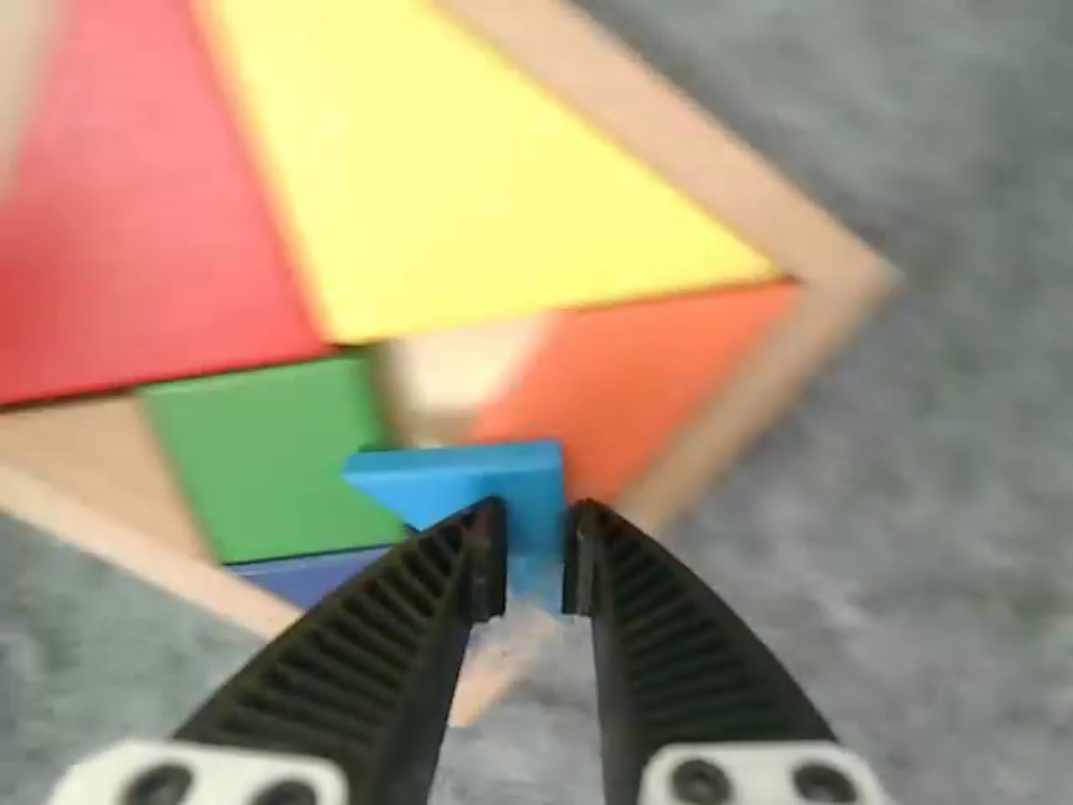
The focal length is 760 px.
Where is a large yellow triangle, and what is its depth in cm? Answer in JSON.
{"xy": [455, 166], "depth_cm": 10.7}
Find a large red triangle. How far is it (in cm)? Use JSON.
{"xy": [134, 254], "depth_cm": 11.4}
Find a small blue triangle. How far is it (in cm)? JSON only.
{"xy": [461, 473], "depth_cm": 12.6}
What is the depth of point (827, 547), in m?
0.144
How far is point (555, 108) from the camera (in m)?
0.103
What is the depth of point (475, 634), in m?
0.148
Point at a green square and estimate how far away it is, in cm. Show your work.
Position in the image: (269, 455)
Opposite edges: (178, 479), (383, 447)
Size in pixels = √((383 - 178)² + (479 - 447)²) = 207 px
Physical size ≈ 3.6 cm
Depth = focal length · physical size / size in pixels = 760 · 3.6 / 207 = 13.2 cm
